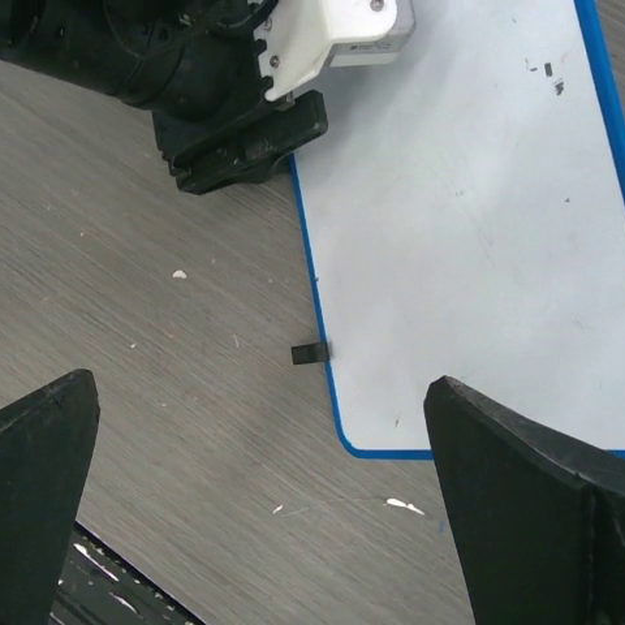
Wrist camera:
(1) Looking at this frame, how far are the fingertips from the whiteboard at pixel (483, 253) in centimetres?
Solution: 15.9
